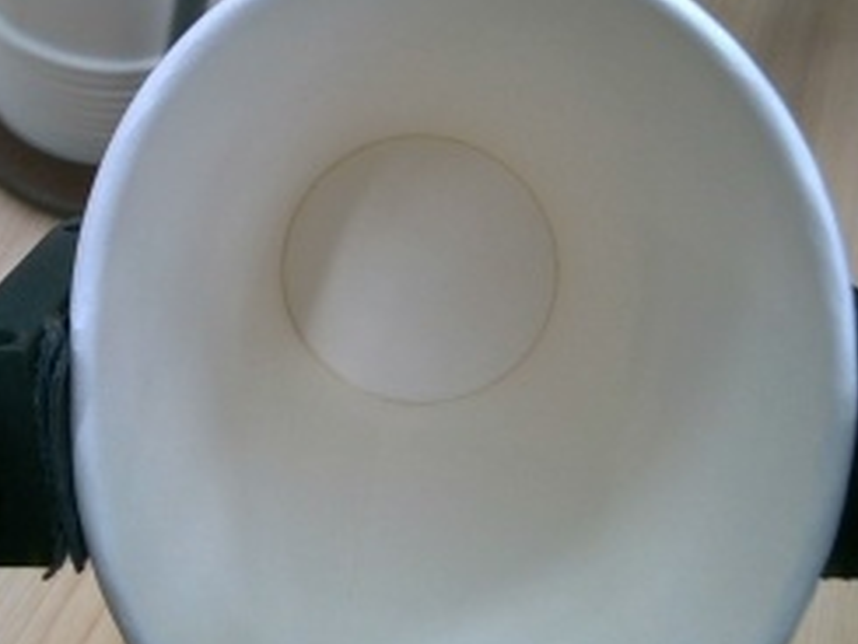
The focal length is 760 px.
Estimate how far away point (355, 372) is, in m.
0.14
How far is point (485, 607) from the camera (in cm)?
8.7
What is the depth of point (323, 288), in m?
0.14
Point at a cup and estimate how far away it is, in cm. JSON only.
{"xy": [457, 316], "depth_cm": 13.6}
